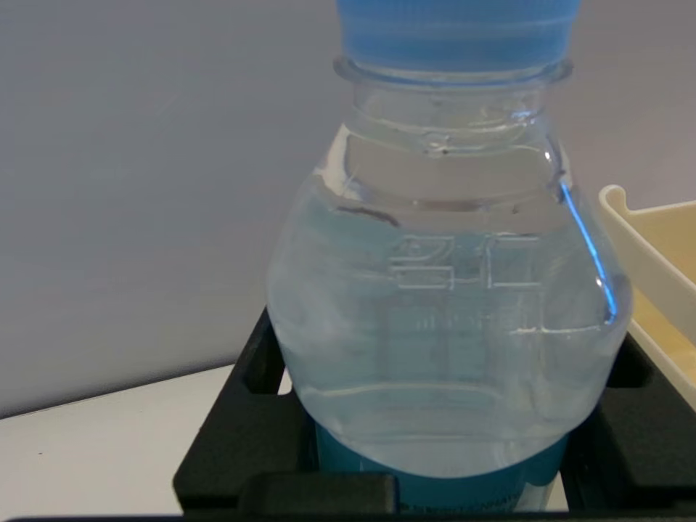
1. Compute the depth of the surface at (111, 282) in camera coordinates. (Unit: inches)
About 8.6 in
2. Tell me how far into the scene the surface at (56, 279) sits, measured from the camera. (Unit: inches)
About 8.3 in
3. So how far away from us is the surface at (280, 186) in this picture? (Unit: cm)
About 21.0 cm
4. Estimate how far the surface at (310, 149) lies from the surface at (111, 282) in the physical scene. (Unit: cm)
About 10.7 cm
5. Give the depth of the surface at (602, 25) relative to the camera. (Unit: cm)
About 19.3 cm
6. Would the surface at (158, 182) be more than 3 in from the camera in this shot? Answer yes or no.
Yes
